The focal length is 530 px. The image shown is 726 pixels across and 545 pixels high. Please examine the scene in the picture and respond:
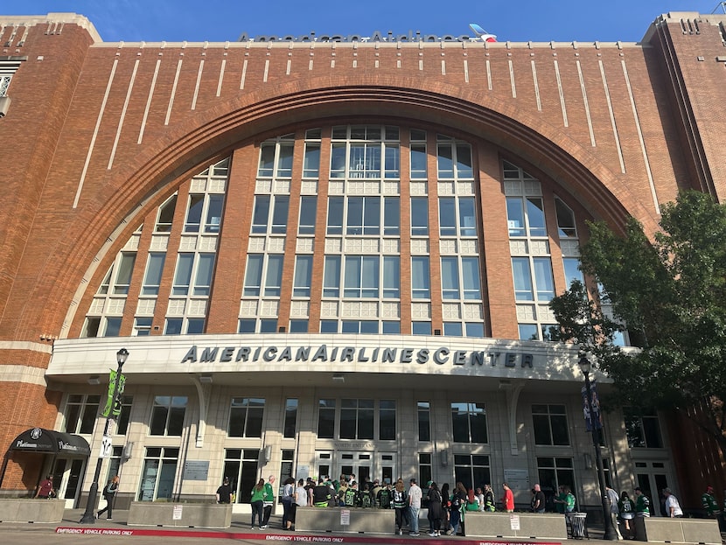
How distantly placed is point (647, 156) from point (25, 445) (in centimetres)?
3337

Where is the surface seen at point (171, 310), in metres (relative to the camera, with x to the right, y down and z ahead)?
(-10.02, 2.02, 27.69)

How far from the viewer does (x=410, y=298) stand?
90.0ft

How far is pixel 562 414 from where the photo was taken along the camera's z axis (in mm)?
25234

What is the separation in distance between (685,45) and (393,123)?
17248 millimetres

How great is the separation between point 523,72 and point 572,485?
22.9 metres

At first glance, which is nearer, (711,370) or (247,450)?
(711,370)

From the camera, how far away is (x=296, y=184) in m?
30.9

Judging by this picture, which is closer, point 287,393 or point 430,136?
point 287,393

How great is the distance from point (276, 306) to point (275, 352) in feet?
15.9

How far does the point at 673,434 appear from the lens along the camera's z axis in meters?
24.7

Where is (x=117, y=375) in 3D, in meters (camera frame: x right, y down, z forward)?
(-9.07, 3.82, 19.53)

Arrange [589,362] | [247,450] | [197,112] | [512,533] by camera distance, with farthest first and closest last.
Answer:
[197,112] > [247,450] > [589,362] > [512,533]

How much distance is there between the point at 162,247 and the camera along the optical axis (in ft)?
97.4

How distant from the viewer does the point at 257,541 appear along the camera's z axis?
14125 mm

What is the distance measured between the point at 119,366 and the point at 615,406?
20.3m

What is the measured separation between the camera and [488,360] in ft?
75.4

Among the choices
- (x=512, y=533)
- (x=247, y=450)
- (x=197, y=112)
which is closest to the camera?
(x=512, y=533)

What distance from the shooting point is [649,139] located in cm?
2925

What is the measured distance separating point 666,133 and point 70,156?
33234mm

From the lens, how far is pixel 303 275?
28.5 metres

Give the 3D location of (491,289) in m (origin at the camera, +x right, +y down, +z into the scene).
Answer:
(6.57, 0.85, 27.09)

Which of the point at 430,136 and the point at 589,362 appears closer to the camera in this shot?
the point at 589,362
